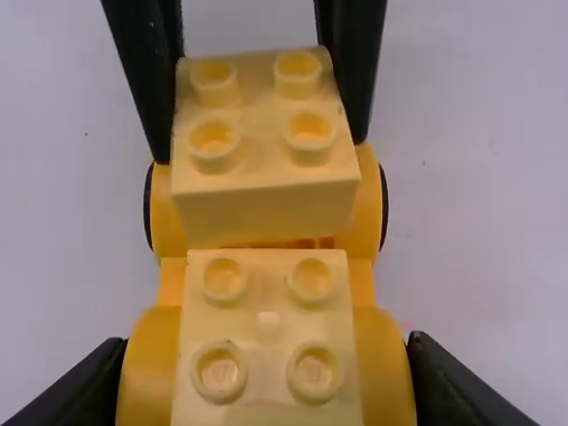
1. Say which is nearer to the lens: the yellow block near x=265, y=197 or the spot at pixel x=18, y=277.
The yellow block near x=265, y=197.
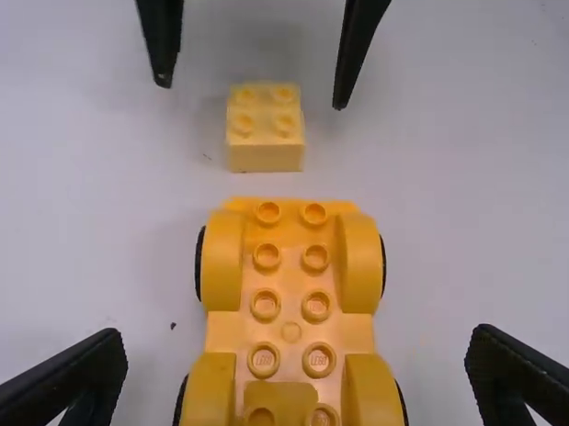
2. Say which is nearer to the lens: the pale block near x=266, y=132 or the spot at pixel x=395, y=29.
The pale block near x=266, y=132.
